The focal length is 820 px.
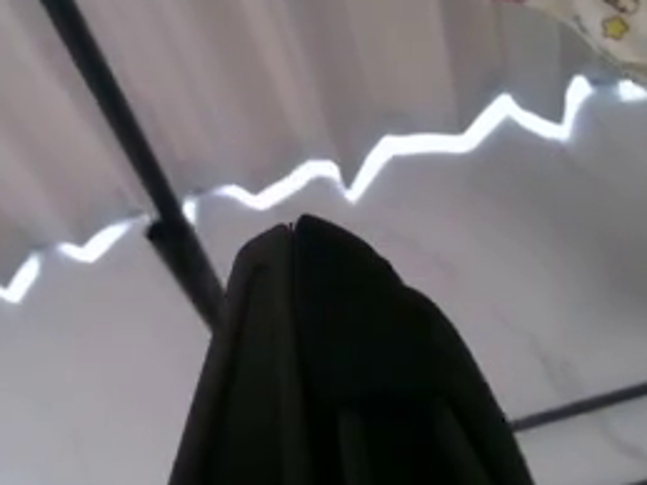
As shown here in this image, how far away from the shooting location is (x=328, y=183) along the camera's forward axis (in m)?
1.648

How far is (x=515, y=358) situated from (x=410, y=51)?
0.559m

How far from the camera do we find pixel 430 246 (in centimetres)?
153.0

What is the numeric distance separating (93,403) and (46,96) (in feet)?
1.865

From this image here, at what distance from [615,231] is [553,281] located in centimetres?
14.4

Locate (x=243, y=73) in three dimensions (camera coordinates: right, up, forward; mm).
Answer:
(-146, 291, 1420)

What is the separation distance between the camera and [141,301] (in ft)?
5.217

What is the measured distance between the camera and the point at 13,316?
5.348ft

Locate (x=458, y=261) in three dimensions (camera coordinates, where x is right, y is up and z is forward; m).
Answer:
(0.231, -0.035, 1.502)

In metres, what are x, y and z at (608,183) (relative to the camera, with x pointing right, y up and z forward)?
(0.497, 0.103, 1.532)

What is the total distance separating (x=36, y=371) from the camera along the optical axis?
1.547 meters

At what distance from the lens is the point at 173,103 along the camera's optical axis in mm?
1433

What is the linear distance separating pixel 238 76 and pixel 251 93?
0.047 meters

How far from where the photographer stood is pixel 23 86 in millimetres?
1335

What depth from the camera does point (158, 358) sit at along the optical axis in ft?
4.962

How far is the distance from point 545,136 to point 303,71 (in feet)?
1.614

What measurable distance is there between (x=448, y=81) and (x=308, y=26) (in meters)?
0.312

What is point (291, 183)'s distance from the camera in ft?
5.441
